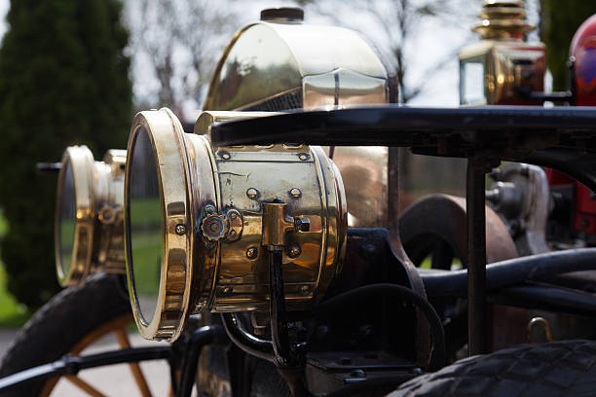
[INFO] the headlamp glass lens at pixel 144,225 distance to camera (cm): 141
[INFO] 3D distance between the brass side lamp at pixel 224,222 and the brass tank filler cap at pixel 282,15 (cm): 48
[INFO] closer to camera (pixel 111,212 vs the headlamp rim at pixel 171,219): headlamp rim at pixel 171,219
